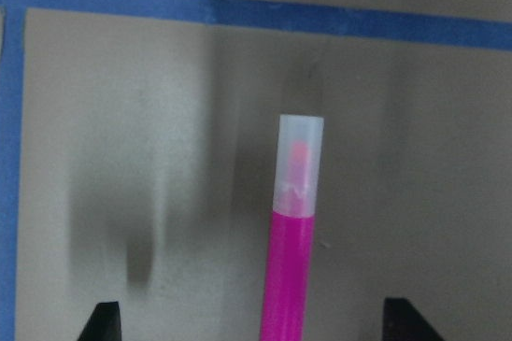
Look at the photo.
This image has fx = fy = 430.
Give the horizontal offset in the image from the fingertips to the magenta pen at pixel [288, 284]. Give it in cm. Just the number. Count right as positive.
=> 1.4
